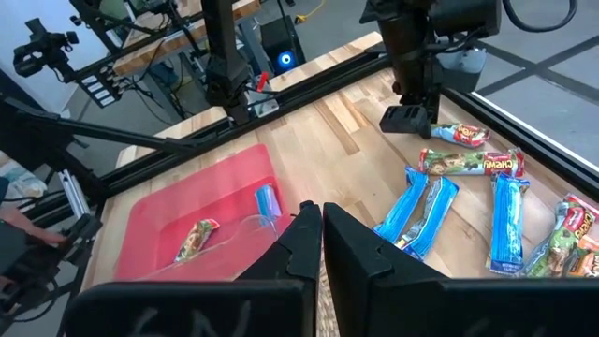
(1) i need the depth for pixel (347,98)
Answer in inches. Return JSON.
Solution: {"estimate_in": 25.1}
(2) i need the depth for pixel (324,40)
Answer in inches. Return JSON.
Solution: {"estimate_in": 112.6}
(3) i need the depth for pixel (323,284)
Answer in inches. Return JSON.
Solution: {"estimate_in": 14.8}
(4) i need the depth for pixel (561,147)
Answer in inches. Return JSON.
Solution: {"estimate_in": 15.3}
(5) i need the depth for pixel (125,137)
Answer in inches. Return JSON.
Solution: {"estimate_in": 23.9}
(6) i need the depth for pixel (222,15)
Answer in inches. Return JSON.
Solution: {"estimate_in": 19.5}
